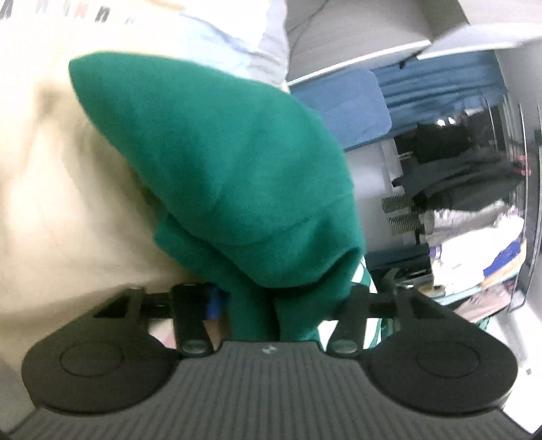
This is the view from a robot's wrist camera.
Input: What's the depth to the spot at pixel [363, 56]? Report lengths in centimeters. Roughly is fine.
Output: 104 centimeters or so.
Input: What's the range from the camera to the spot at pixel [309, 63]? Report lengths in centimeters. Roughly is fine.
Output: 113 centimeters, roughly.
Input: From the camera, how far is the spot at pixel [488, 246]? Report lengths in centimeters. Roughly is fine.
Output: Maybe 117 centimeters.
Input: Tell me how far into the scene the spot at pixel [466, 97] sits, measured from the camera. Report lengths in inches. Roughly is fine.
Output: The spot at pixel [466, 97] sits about 63 inches away.
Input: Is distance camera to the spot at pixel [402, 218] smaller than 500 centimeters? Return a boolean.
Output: True
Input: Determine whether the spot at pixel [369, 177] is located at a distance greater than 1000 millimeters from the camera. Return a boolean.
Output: True
